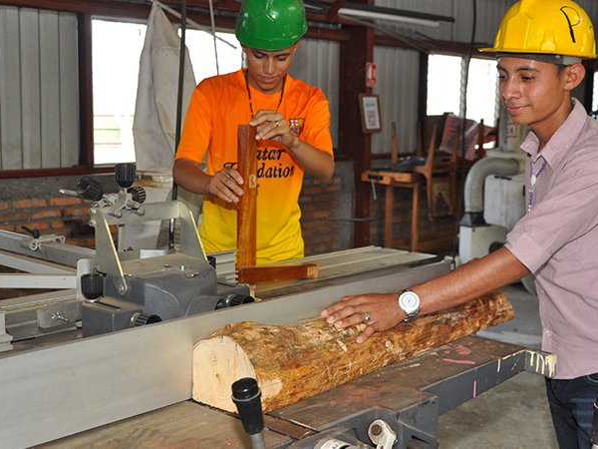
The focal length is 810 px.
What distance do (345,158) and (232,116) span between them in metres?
4.54

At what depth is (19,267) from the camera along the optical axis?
2.33m

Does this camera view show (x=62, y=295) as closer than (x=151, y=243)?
Yes

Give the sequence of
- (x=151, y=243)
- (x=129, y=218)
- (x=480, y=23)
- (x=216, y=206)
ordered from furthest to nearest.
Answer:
1. (x=480, y=23)
2. (x=151, y=243)
3. (x=216, y=206)
4. (x=129, y=218)

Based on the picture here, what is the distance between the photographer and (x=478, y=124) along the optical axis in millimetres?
7366

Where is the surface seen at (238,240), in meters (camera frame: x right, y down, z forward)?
(-0.16, 0.04, 2.16)

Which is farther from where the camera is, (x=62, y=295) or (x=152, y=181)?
(x=152, y=181)

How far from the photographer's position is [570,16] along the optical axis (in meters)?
1.80

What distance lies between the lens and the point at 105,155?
551 centimetres

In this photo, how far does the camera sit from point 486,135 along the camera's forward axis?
25.0ft

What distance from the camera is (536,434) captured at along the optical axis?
3.60m

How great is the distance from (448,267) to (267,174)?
61cm

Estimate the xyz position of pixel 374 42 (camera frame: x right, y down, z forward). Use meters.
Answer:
(0.66, -1.60, 7.05)

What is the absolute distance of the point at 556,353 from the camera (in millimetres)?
1861

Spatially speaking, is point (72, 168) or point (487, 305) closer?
point (487, 305)

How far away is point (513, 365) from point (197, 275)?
0.78 m

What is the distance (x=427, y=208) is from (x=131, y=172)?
6.17 m

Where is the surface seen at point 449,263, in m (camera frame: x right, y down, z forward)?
(0.44, 0.11, 2.34)

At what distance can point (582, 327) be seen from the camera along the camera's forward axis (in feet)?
5.86

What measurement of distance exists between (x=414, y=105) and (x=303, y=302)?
241 inches

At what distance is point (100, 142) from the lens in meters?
5.48

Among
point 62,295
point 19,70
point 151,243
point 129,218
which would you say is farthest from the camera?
point 19,70

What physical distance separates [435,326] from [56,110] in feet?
12.6
